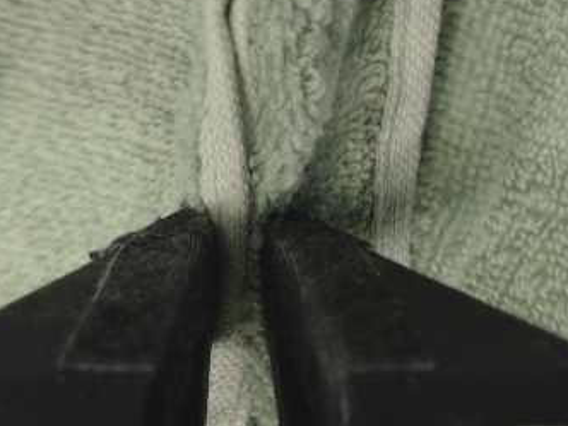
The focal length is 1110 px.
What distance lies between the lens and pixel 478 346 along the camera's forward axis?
97 mm

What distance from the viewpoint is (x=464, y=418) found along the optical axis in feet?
0.29

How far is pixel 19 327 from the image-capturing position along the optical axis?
0.10m

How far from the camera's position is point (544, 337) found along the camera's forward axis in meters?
0.10

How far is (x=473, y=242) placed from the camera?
16.2 cm

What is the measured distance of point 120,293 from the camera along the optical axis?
11.5 cm

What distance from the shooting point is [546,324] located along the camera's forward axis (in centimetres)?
10.1

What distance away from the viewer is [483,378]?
91mm
